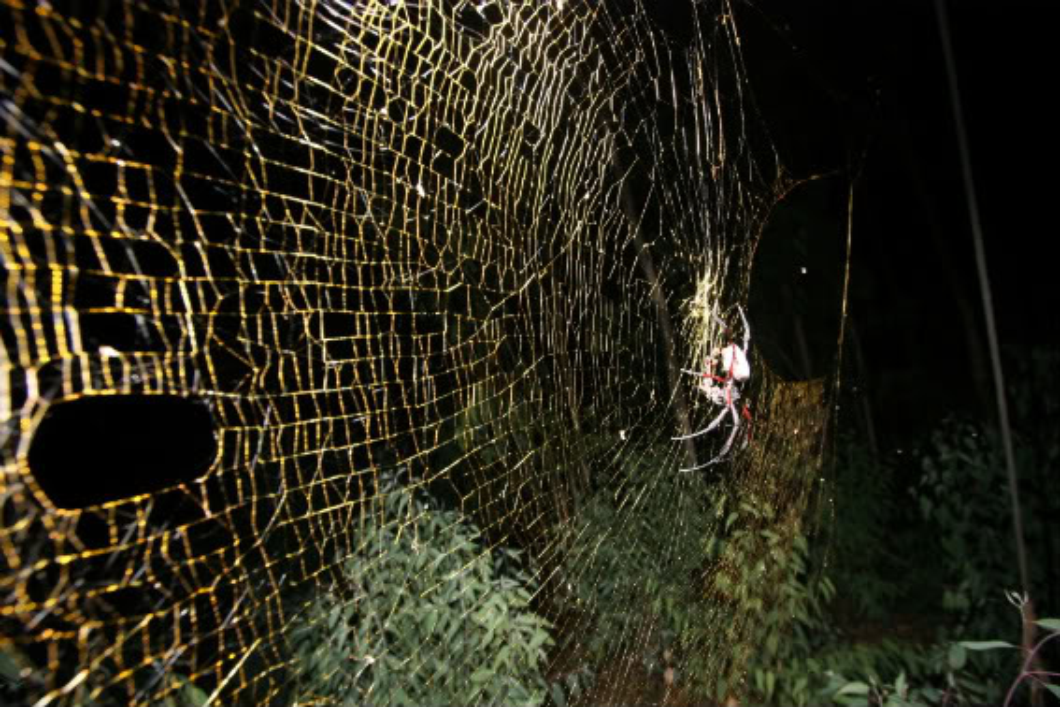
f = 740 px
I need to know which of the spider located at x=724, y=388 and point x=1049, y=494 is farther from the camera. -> point x=1049, y=494
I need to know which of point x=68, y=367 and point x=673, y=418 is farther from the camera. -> point x=673, y=418
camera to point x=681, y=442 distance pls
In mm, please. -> 431
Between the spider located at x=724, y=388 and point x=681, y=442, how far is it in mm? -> 42
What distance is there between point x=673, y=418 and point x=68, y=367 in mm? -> 339
